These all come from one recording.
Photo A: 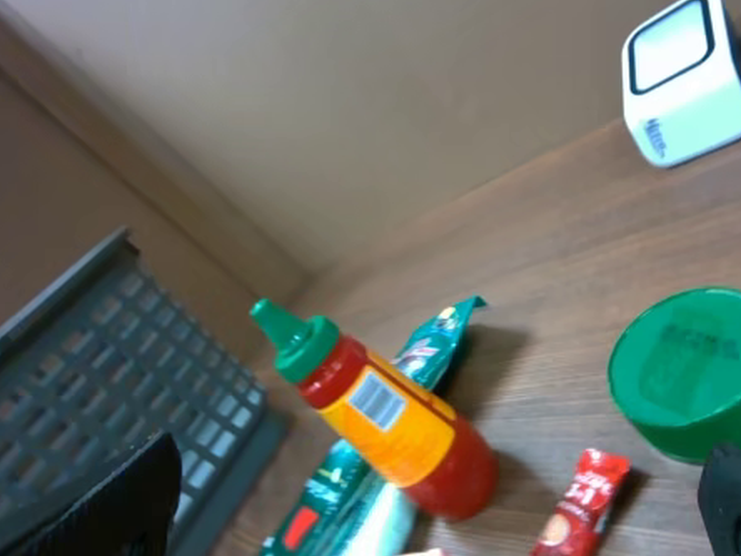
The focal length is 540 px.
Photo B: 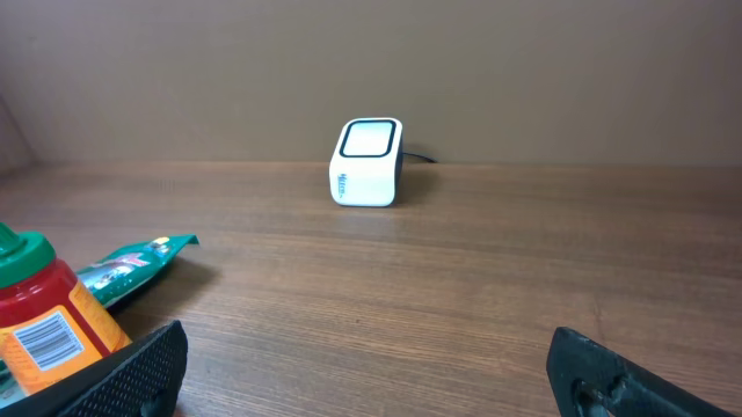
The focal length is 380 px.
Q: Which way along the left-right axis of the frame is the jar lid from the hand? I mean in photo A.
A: right
